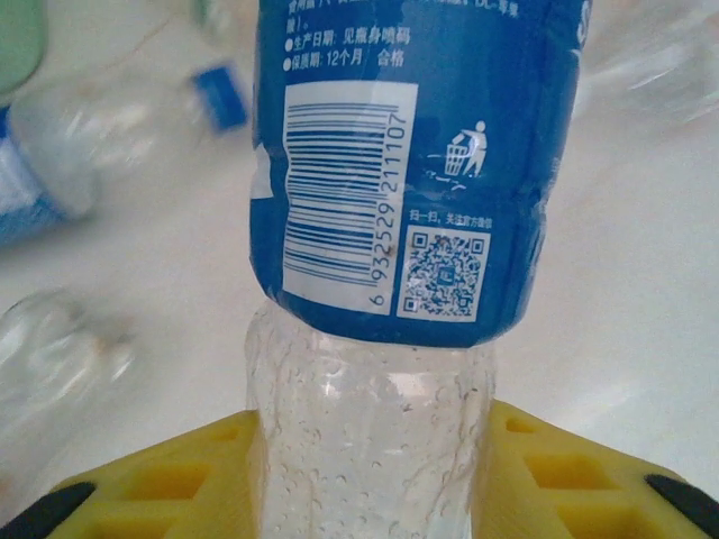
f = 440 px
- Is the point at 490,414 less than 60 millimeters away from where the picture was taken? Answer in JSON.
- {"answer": false}
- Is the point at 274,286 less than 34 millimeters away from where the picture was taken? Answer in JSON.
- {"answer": false}
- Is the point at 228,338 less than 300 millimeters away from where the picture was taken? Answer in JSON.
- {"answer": true}
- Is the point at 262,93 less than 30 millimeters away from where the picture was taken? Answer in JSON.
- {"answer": false}
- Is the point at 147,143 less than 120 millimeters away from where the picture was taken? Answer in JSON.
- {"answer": false}
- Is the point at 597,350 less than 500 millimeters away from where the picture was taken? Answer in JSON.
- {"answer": true}
